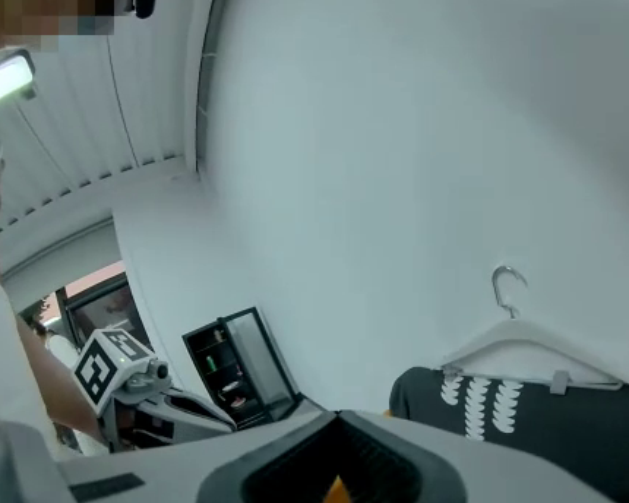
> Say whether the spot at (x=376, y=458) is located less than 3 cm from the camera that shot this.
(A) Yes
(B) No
B
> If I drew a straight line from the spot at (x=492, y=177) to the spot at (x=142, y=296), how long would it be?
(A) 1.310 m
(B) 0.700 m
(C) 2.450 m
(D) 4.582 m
C
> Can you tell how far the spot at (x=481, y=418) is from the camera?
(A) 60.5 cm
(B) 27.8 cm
B
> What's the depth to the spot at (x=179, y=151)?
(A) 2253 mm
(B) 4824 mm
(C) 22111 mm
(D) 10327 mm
A
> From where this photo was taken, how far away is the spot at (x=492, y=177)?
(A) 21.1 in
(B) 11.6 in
B
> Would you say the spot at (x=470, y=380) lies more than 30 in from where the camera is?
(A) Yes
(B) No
B
